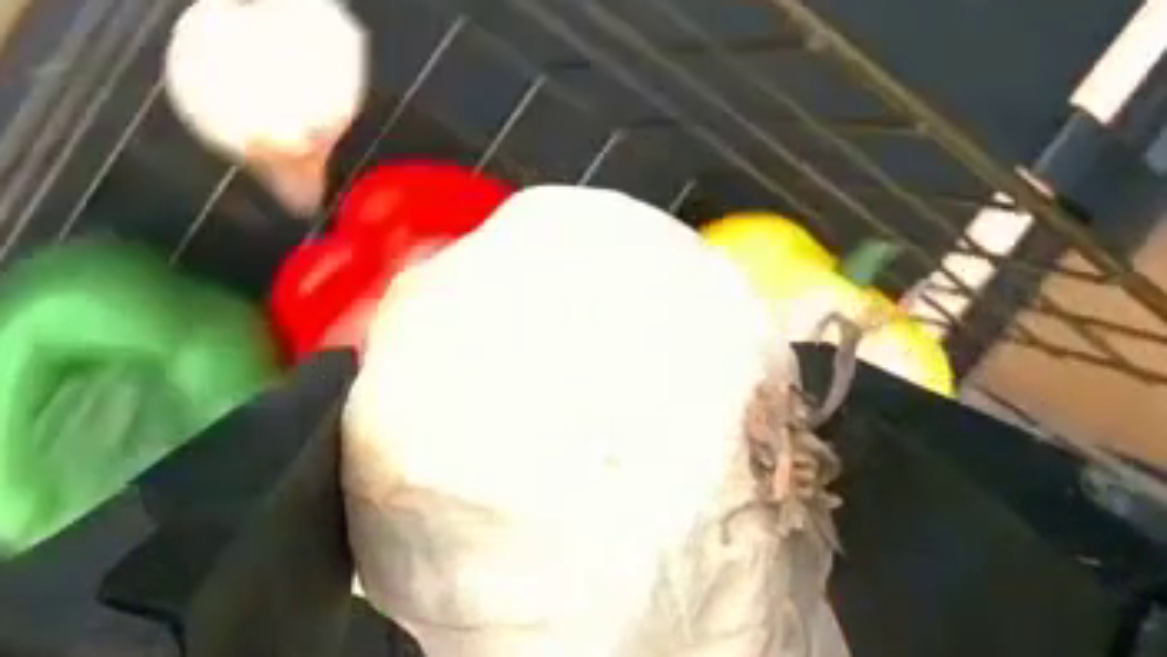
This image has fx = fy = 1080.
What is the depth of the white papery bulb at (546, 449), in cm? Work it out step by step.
Actual size ≈ 4.2 cm
Edge pixels: (346, 405), (825, 512)
Size in pixels = sqrt((825 - 346)^2 + (512 - 405)^2) = 491 px
Depth = focal length * actual size / size in pixels = 1080 * 4.2 / 491 = 9.2 cm
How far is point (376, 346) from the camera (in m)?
0.099
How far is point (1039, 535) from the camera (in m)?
0.065
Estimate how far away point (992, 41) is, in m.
0.331
